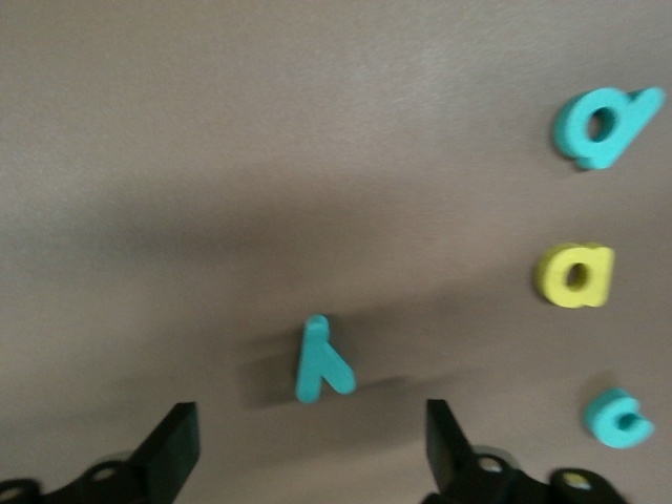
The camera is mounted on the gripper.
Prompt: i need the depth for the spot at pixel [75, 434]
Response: Roughly 17.1 cm.

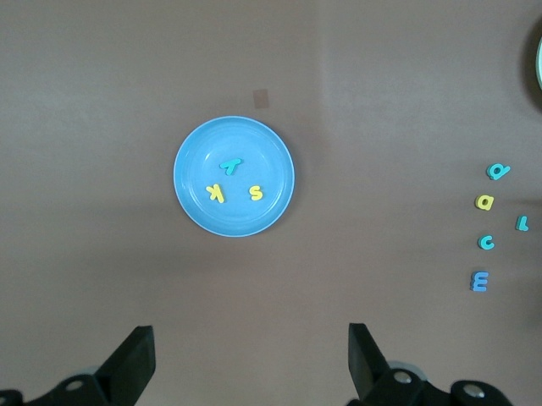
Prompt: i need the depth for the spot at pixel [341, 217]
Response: Roughly 57.1 cm.

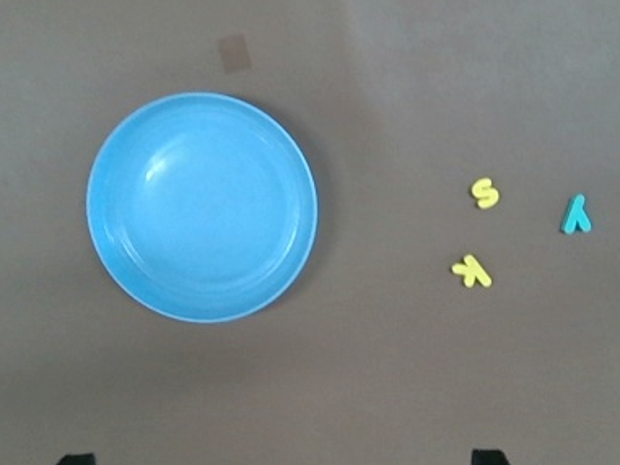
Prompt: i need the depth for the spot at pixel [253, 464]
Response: Roughly 60.4 cm.

